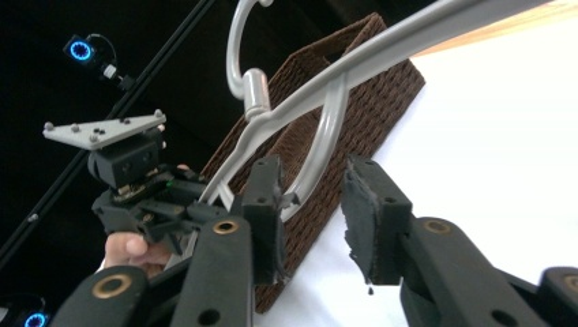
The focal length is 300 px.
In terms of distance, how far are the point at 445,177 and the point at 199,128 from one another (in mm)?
1272

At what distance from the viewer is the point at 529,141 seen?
0.243m

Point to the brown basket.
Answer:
[371,89]

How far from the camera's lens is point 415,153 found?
1.107ft

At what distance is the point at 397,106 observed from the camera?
1.289 ft

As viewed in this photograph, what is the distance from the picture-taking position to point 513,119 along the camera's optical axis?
0.876 ft

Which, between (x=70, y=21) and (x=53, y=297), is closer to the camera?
(x=70, y=21)

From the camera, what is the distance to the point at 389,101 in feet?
1.264

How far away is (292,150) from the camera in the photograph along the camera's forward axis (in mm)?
354

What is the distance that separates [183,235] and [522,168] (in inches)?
10.73

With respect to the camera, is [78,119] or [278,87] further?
[78,119]

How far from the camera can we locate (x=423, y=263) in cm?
6.2

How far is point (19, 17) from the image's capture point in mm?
1112

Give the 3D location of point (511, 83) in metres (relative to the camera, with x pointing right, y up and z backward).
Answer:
(0.222, 0.079, -0.292)

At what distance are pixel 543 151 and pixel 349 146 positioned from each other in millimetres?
190

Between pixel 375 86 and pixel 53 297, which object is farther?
pixel 53 297

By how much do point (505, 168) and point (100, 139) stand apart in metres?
0.318

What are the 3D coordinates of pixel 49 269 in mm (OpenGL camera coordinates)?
(-1144, -509, -1410)
